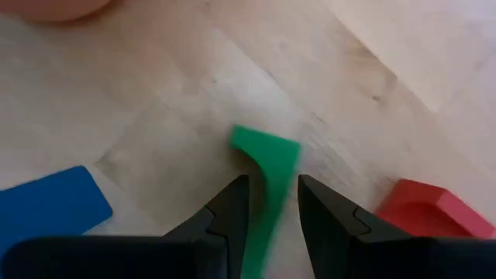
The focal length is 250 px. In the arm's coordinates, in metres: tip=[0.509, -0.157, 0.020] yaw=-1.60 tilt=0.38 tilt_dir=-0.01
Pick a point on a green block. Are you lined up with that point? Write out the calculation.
Green block: at (266, 167)
Where the gripper would land: (272, 181)
Offset right in the image ≈ -0.002 m
Offset up in the image ≈ 0.007 m
Image right, in the arm's axes = (cos(yaw), sin(yaw)) = (cos(-1.60), sin(-1.60)) = (-0.029, -1.000)
Image up, in the arm's axes = (-sin(yaw), cos(yaw)) = (1.000, -0.029)
Move = offset right × image right + offset up × image up = -0.002 × (-0.029, -1.000) + 0.007 × (1.000, -0.029) = (0.007, 0.002) m
Goal = tip + move = (0.509, -0.157) + (0.007, 0.002) = (0.516, -0.155) m
Length of the move = √(0.007² + 0.002²) = 0.007 m
Lined up (within 0.02 m)? 0.007 < 0.02, so yes
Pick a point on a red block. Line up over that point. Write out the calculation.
Red block: at (430, 209)
Where the gripper would land: (272, 181)
Offset right in the image ≈ 0.071 m
Offset up in the image ≈ -0.012 m
Image right, in the arm's axes = (cos(yaw), sin(yaw)) = (cos(-1.60), sin(-1.60)) = (-0.029, -1.000)
Image up, in the arm's axes = (-sin(yaw), cos(yaw)) = (1.000, -0.029)
Move = offset right × image right + offset up × image up = 0.071 × (-0.029, -1.000) + (-0.012) × (1.000, -0.029) = (-0.014, -0.071) m
Goal = tip + move = (0.509, -0.157) + (-0.014, -0.071) = (0.495, -0.228) m
Length of the move = √((-0.014)² + (-0.071)²) = 0.072 m
Lined up before the move (within 0.02 m)? 0.072 ≥ 0.02, so no
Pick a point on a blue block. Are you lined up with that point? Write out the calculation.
Blue block: at (50, 205)
Where the gripper would land: (272, 181)
Offset right in the image ≈ -0.094 m
Offset up in the image ≈ -0.009 m
Image right, in the arm's axes = (cos(yaw), sin(yaw)) = (cos(-1.60), sin(-1.60)) = (-0.029, -1.000)
Image up, in the arm's axes = (-sin(yaw), cos(yaw)) = (1.000, -0.029)
Move = offset right × image right + offset up × image up = -0.094 × (-0.029, -1.000) + (-0.009) × (1.000, -0.029) = (-0.006, 0.094) m
Goal = tip + move = (0.509, -0.157) + (-0.006, 0.094) = (0.503, -0.063) m
Length of the move = √((-0.006)² + 0.094²) = 0.094 m
Lined up (within 0.02 m)? 0.094 ≥ 0.02, so no
